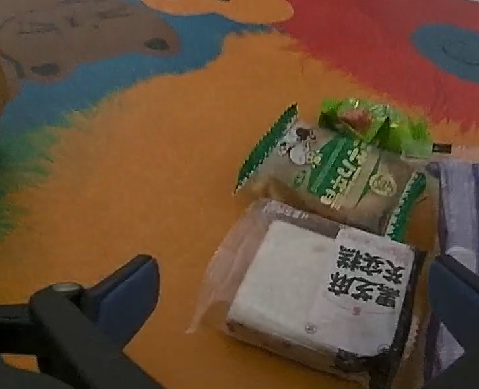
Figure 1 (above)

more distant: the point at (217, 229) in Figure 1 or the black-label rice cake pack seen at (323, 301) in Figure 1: the point at (217, 229) in Figure 1
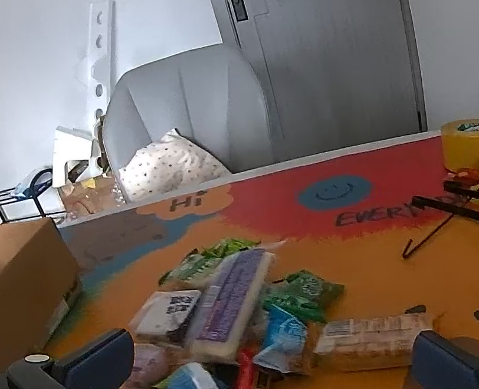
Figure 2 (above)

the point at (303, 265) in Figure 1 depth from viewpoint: 175 mm
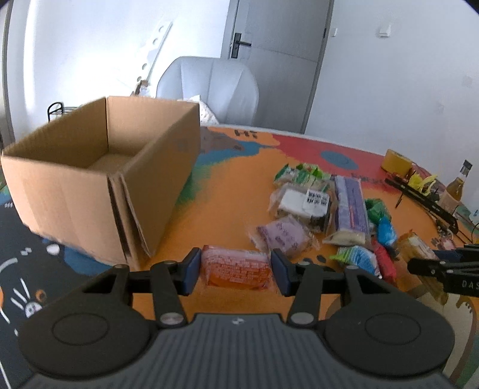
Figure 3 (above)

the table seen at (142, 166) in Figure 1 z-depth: 235 mm
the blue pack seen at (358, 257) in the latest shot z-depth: 190 mm
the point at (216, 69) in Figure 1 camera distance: 296 mm
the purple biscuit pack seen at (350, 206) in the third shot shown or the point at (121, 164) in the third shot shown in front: the purple biscuit pack seen at (350, 206) in the third shot shown
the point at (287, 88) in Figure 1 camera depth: 289 mm
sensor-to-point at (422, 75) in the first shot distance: 317 mm
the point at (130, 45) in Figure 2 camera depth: 2018 mm
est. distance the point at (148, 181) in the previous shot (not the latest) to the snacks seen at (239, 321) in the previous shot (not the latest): 841 mm
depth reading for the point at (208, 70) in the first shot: 294 mm
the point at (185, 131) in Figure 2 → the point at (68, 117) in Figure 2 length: 1225 mm
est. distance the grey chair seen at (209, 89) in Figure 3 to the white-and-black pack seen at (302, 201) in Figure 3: 926 mm
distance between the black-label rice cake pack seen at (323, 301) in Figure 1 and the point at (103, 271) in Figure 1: 89 mm
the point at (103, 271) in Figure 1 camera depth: 195 mm
